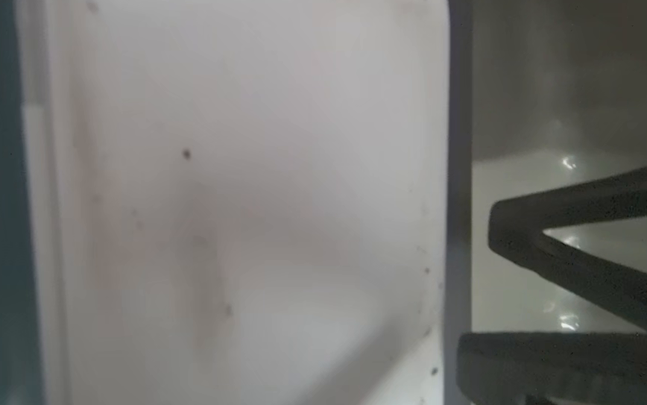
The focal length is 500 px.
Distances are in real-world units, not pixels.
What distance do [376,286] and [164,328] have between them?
0.052 meters

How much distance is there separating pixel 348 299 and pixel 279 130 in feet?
0.133

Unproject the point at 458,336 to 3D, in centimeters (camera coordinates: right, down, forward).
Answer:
(3.3, 3.1, 14.4)

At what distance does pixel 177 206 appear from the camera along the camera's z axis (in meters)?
0.090

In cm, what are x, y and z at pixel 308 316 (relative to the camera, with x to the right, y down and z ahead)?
(-0.4, 2.2, 11.4)

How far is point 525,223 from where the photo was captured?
0.173m

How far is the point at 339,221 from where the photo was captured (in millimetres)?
115

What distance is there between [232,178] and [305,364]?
1.69 inches

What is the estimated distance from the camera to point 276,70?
3.90 inches

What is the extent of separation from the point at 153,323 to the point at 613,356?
9.4 cm

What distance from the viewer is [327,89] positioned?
0.353ft

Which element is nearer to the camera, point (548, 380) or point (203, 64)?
point (203, 64)

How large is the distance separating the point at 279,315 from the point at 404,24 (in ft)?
0.221

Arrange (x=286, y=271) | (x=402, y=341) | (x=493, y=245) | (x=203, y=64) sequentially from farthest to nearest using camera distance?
(x=493, y=245) → (x=402, y=341) → (x=286, y=271) → (x=203, y=64)

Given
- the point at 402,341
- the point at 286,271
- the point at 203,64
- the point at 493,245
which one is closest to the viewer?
the point at 203,64

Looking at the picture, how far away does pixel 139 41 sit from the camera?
0.079 metres

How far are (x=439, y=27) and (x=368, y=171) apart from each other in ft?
0.126

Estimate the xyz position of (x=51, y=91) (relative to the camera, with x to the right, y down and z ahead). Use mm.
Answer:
(-43, -16, 72)

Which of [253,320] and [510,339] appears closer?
[253,320]

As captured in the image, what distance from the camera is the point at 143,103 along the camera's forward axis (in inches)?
3.22

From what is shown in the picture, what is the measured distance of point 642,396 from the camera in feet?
0.374

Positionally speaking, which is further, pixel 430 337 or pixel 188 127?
pixel 430 337

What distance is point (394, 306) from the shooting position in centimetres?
12.9
